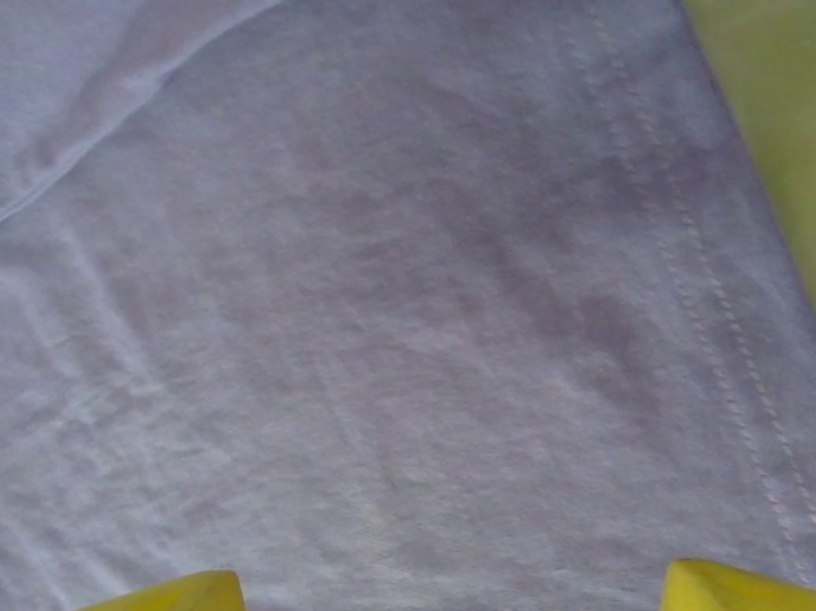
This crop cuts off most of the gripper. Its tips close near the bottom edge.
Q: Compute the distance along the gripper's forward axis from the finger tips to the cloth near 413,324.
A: 77 millimeters
